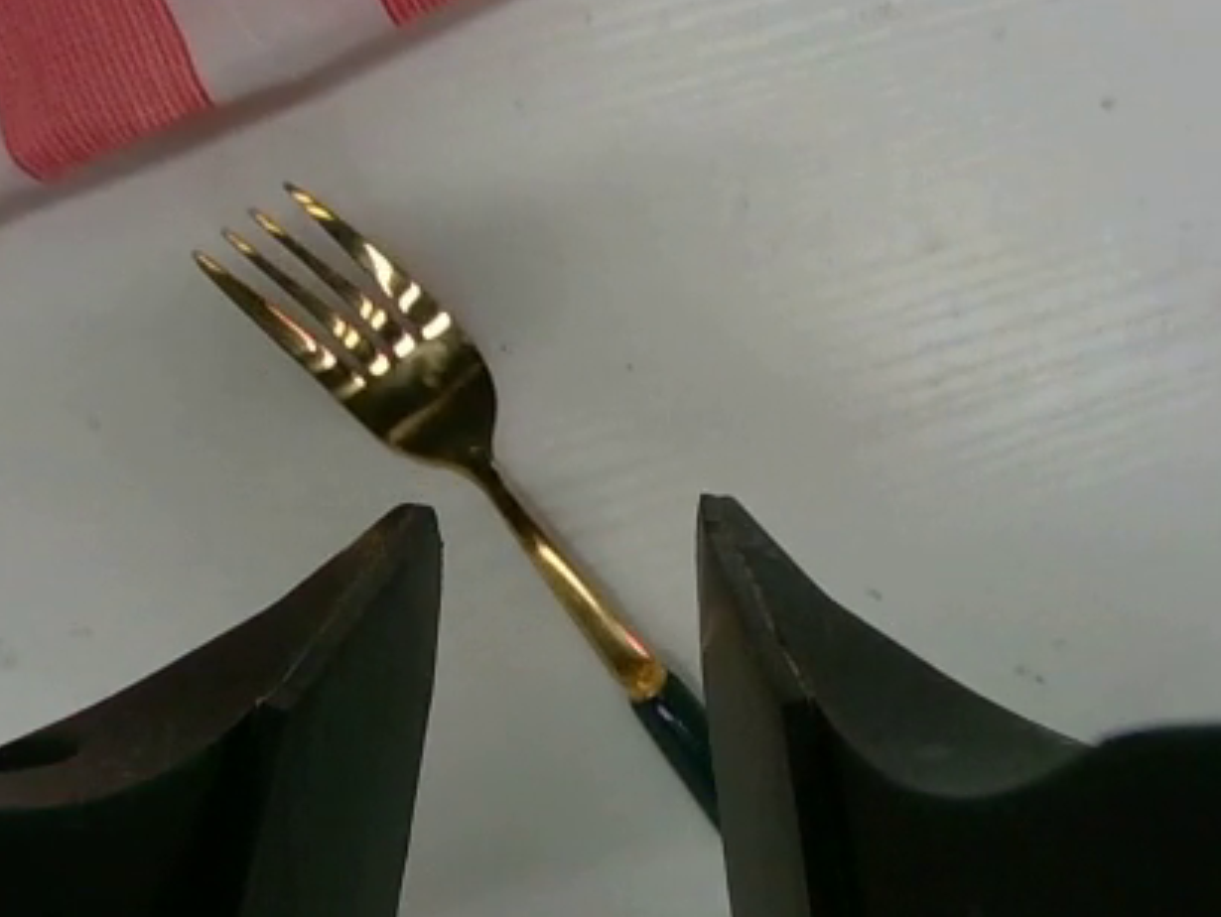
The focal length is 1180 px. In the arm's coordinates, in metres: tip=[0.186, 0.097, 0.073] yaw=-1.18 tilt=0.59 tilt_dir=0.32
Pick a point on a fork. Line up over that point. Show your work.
Fork: pixel (394, 355)
Where the gripper would land: (562, 396)
Offset right in the picture ≈ -0.028 m
Offset up in the picture ≈ 0.008 m
Picture right, in the arm's axes = (cos(yaw), sin(yaw)) = (cos(-1.18), sin(-1.18)) = (0.381, -0.925)
Picture up, in the arm's axes = (-sin(yaw), cos(yaw)) = (0.925, 0.381)
Move = offset right × picture right + offset up × picture up = -0.028 × (0.381, -0.925) + 0.008 × (0.925, 0.381) = (-0.003, 0.029) m
Goal = tip + move = (0.186, 0.097) + (-0.003, 0.029) = (0.183, 0.126) m
Distance to move = √((-0.003)² + 0.029²) = 0.029 m
Lined up already (within 0.02 m)? 0.029 ≥ 0.02, so no
